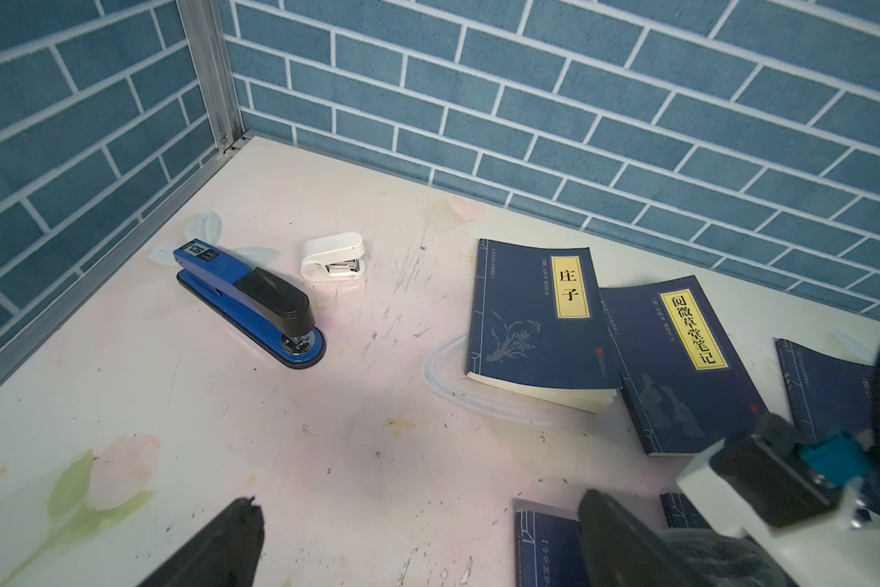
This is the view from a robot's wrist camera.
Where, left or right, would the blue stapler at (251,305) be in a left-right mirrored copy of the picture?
right

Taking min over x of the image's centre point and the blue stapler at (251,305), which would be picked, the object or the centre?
the object

